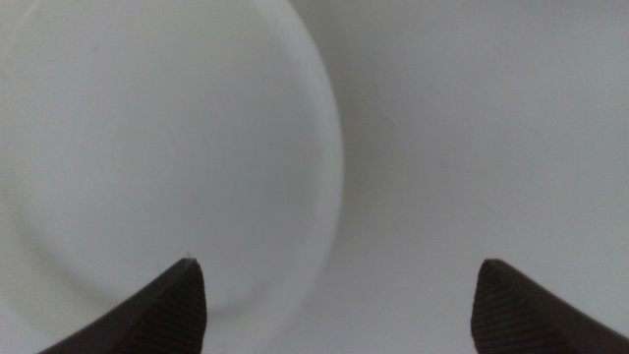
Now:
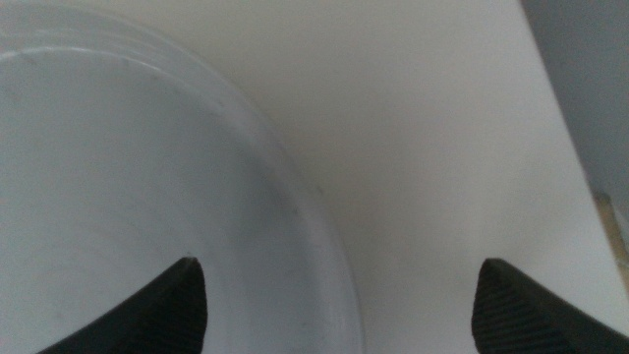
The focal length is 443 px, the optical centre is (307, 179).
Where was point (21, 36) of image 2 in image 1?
out of view
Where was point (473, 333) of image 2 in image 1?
on the gripper
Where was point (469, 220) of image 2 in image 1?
out of view
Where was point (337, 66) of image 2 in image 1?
out of view
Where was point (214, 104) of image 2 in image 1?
out of view
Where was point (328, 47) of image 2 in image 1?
out of view
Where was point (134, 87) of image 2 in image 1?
out of view
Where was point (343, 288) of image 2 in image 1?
out of view
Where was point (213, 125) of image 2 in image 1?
out of view
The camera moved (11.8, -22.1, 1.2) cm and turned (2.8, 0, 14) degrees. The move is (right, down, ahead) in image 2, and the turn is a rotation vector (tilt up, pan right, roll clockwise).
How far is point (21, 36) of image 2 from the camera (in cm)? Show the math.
In image 1: out of view, so can't triangulate
Depth ~ 13.8 cm
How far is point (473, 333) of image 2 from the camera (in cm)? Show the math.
In image 1: it moves with the camera, so can't triangulate
Depth ~ 12.1 cm
